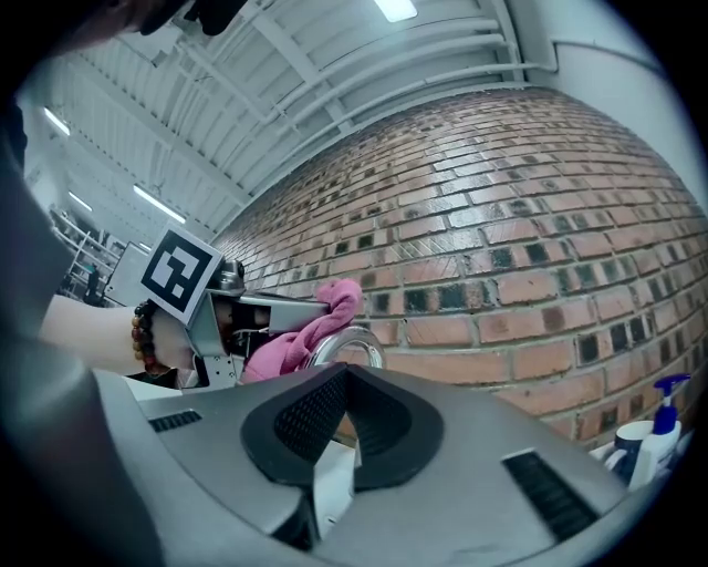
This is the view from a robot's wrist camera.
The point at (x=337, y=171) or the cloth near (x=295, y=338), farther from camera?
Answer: The point at (x=337, y=171) is deeper.
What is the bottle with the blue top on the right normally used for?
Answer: It is normally used for dispensing a liquid, such as soap or lotion, by pressing the pump.
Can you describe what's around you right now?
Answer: I'm facing a brick wall under a white ceiling with pipes and strip lights, and my gripper's jaws are in the foreground. To the left, a person wearing a beaded bracelet has a hand at a device with a black-and-white square marker, next to some pink fabric and a shiny metal ring. A mug and a white bottle stand off to the right.
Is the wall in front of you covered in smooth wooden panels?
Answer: No, it's made of bricks.
